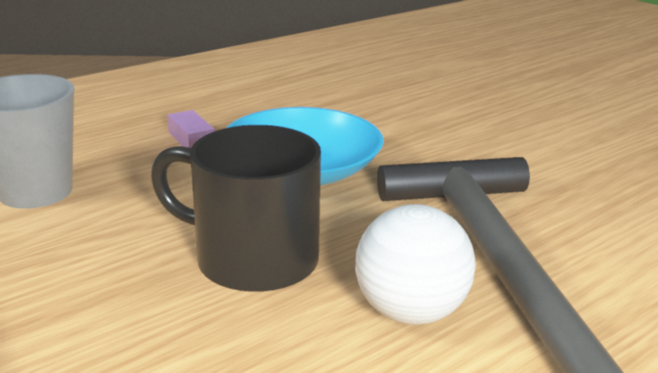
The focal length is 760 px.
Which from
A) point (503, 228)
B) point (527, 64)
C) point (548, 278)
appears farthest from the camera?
point (527, 64)

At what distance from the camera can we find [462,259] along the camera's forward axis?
1.316ft

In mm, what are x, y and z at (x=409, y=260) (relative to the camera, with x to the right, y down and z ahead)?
(42, 38, 393)

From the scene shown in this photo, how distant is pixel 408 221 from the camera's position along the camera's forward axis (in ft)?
1.325

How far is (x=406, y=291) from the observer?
1.296ft

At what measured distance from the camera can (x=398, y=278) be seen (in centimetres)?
39.5

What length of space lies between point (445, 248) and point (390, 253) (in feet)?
0.093

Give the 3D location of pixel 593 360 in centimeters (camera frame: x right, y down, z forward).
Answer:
(12.9, 8.5, 36.9)

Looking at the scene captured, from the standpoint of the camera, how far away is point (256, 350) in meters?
0.408

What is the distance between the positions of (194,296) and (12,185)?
172 millimetres

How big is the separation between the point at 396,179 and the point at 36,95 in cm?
27.2

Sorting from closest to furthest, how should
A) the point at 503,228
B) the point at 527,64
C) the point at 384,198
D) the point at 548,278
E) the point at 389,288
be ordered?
the point at 389,288, the point at 548,278, the point at 503,228, the point at 384,198, the point at 527,64

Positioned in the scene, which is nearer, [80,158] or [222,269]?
[222,269]

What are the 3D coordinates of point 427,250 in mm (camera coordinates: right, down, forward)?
(51, 33, 394)

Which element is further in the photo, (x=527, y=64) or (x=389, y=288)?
(x=527, y=64)

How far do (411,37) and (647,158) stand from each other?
376mm

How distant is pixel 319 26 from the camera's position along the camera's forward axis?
289.3cm

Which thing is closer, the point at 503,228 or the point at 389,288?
the point at 389,288

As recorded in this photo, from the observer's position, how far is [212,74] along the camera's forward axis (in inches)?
31.33

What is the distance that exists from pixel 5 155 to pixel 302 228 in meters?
0.216

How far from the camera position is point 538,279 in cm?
42.9

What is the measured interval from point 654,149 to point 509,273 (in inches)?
11.18

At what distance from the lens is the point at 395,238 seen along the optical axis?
400 millimetres
